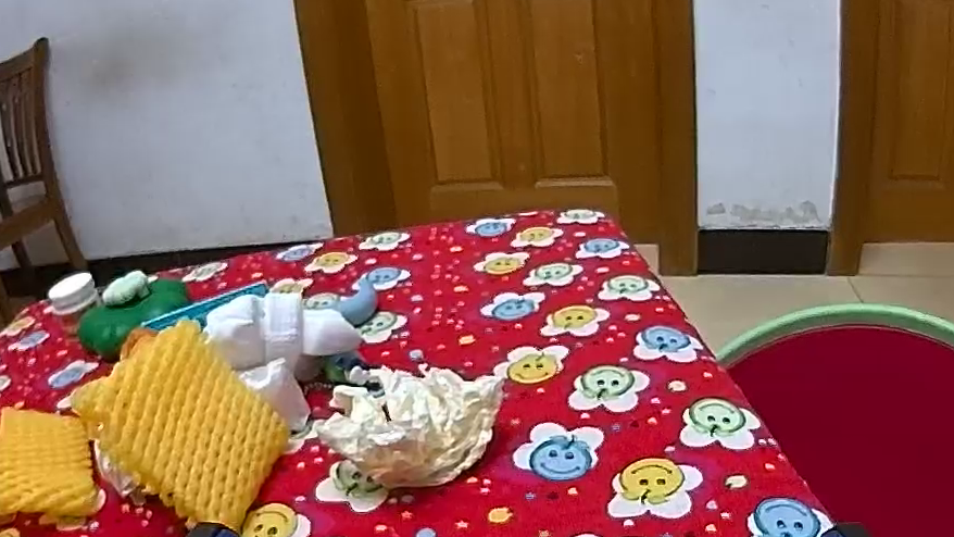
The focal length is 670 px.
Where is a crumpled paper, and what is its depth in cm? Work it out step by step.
Pixel: (413, 425)
Edge pixels: (319, 427), (492, 430)
Size in pixels = sqrt((492 - 319)**2 + (430 - 427)**2) = 173 px
Physical size ~ 7.3 cm
Depth = focal length * physical size / size in pixels = 670 * 7.3 / 173 = 28.3 cm
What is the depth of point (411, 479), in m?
0.273
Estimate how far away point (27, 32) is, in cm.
156.3
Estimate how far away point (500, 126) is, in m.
1.808
